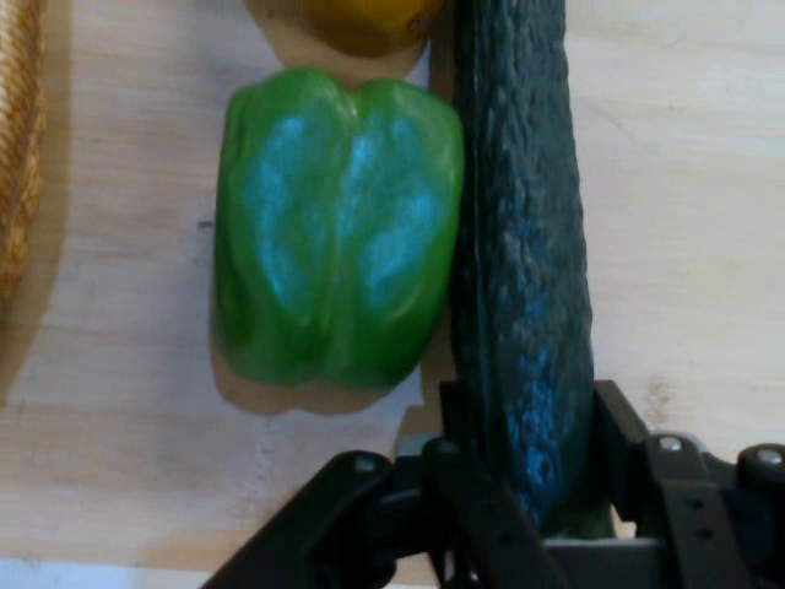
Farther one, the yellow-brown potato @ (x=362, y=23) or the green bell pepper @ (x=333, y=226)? That would be the yellow-brown potato.
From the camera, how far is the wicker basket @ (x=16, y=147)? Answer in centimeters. About 17.5 centimeters from the camera.
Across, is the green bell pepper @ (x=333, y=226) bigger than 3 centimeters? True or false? true
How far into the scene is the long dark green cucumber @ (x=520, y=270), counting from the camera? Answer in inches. I'd estimate 6.6 inches.
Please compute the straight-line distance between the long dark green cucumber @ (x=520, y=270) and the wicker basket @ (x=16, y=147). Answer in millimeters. I get 121 millimeters.
